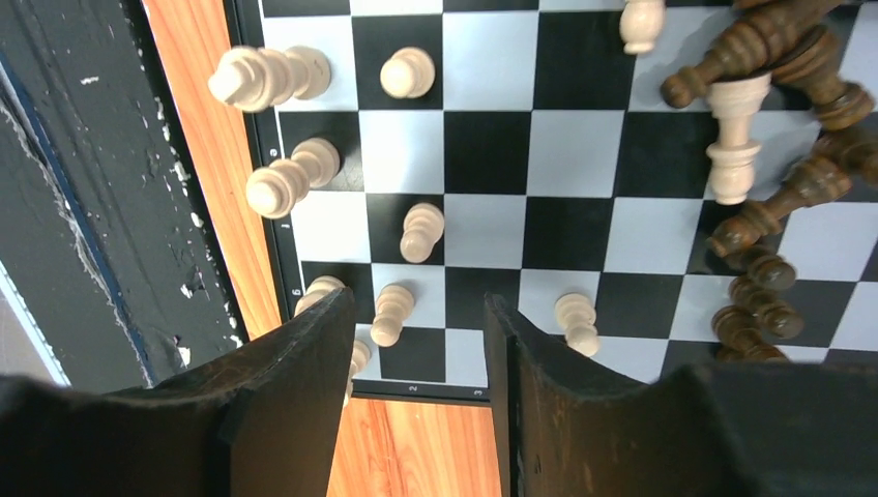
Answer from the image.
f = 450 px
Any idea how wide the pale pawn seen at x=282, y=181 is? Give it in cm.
About 1.4 cm

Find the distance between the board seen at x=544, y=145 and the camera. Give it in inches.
About 6.4 in

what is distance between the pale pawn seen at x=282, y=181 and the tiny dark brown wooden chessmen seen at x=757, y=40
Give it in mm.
About 144 mm

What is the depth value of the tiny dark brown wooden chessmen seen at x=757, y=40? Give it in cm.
About 12.7 cm

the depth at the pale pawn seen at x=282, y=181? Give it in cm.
About 13.2 cm

